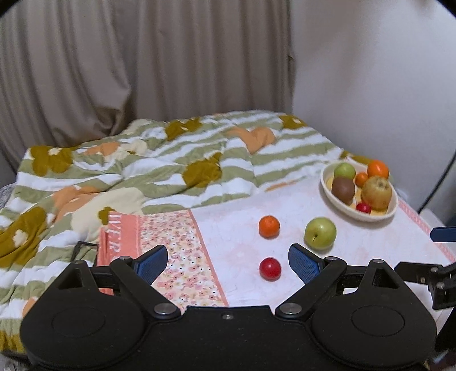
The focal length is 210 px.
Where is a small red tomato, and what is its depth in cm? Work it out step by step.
Location: (270, 267)
Opposite edges: (259, 268), (281, 268)
Span in pixels = 281 - 259 = 22 px
True span ≈ 3.2 cm
Depth = focal length × true span / span in pixels = 210 × 3.2 / 22 = 30.5 cm
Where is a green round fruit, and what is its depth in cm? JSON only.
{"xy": [345, 170], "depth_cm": 42.5}
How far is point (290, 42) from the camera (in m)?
1.145
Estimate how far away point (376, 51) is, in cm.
63.3
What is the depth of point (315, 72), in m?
1.080
